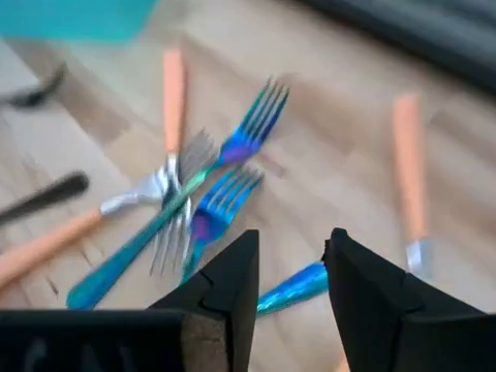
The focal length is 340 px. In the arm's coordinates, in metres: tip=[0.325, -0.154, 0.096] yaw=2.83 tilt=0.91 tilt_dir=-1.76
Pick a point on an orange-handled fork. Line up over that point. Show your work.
Orange-handled fork: pixel (20, 259)
Going straight down, the gripper lands at: (303, 310)
Error right in the picture ≈ -0.192 m
Error up in the picture ≈ 0.036 m
Picture right, in the arm's axes = (cos(yaw), sin(yaw)) = (cos(2.83), sin(2.83)) = (-0.952, 0.307)
Picture up, in the arm's axes = (-sin(yaw), cos(yaw)) = (-0.307, -0.952)
Move = error right * picture right + error up * picture up = -0.192 * (-0.952, 0.307) + 0.036 * (-0.307, -0.952) = (0.172, -0.093) m
New position = tip + move = (0.325, -0.154) + (0.172, -0.093) = (0.497, -0.247) m
Distance to move = sqrt(0.172^2 + (-0.093)^2) = 0.196 m
Lined up before the move (within 0.02 m)? 0.196 >= 0.02, so no
